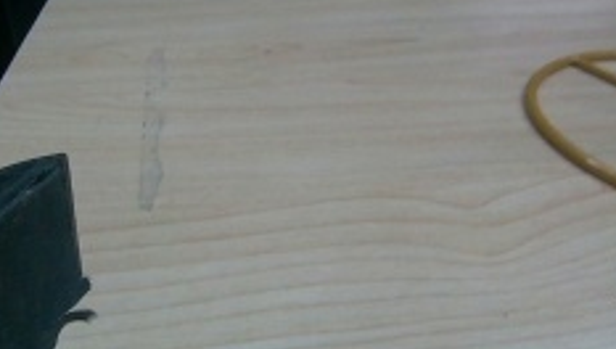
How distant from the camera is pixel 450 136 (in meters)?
0.260

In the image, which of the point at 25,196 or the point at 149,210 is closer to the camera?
the point at 25,196

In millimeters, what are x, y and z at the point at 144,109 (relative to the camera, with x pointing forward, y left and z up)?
(276, 79, 31)

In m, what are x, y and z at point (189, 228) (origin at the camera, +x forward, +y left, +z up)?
(0.204, 0.042, -0.019)

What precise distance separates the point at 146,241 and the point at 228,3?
25.4 cm

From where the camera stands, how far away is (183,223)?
0.678 feet

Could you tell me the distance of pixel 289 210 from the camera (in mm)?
214

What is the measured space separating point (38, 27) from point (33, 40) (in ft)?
0.078

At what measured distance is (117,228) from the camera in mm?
203

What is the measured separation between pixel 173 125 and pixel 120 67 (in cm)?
7.7

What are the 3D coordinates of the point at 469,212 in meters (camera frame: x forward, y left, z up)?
(0.214, -0.060, -0.014)

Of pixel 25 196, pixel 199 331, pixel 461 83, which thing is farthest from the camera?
pixel 461 83

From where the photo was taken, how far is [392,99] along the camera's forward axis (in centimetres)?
29.0

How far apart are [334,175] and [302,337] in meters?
0.083

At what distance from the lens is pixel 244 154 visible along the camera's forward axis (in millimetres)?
245

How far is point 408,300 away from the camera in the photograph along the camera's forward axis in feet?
0.583

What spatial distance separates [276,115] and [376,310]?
127 millimetres

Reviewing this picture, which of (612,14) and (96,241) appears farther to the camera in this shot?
(612,14)

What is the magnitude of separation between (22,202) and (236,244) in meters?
0.125

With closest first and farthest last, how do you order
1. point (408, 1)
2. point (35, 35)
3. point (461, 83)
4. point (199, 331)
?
point (199, 331) → point (461, 83) → point (35, 35) → point (408, 1)

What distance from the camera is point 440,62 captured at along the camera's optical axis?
1.076 ft

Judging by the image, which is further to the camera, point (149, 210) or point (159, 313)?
point (149, 210)

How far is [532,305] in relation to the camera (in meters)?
0.176
